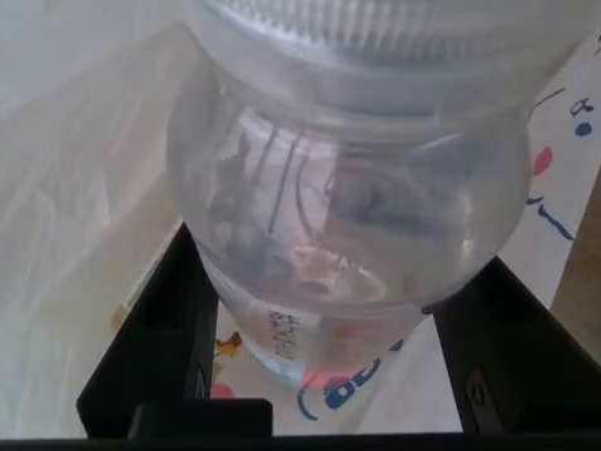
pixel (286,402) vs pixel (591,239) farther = Pixel (591,239)
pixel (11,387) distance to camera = 18.1 cm
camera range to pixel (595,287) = 22.2 cm
